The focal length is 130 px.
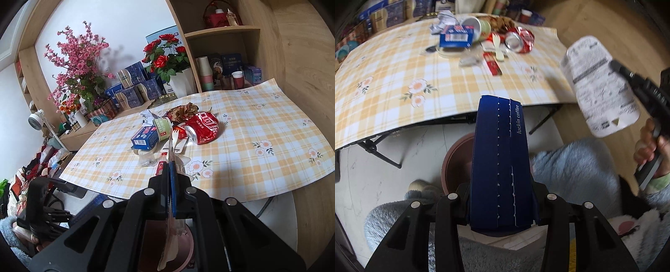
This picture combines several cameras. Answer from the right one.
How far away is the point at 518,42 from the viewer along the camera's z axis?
0.941 feet

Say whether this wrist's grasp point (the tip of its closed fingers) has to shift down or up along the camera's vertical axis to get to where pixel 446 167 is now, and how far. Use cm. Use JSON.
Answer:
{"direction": "down", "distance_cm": 3.8}

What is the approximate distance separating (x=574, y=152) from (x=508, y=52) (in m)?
0.360

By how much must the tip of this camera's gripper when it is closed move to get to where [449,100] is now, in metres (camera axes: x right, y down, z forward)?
(-0.089, -0.103, 0.073)

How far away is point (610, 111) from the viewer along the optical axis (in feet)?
0.495

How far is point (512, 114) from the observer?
0.118m

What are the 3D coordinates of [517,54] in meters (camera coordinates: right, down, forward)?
(0.049, -0.257, 0.325)

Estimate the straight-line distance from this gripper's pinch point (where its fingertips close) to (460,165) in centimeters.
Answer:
41.1

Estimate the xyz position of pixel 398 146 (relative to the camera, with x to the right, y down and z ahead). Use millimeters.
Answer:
(-575, 44, 548)

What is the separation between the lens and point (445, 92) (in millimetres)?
206

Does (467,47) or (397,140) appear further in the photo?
(397,140)

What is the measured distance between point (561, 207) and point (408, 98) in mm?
260

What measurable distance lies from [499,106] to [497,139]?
0.036 meters

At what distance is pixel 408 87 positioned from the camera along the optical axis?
7.27 inches

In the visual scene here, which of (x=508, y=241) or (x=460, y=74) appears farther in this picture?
(x=508, y=241)

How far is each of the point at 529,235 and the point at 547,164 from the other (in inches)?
19.98

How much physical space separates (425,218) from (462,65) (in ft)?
0.919

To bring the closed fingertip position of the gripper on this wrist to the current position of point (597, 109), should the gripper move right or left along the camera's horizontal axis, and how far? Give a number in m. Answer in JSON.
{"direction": "right", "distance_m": 0.163}

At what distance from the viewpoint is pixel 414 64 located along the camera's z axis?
0.675ft

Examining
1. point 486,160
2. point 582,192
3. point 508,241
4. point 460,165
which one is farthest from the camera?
point 508,241

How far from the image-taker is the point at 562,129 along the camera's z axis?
0.887 metres

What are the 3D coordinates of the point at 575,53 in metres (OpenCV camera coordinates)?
(0.130, -0.153, 0.162)

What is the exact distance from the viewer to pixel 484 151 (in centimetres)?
9.3

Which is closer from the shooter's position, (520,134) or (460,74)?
(520,134)

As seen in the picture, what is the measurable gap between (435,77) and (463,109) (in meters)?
0.099

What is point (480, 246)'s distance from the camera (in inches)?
6.69

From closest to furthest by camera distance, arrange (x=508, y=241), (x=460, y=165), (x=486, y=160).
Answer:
(x=486, y=160) < (x=460, y=165) < (x=508, y=241)
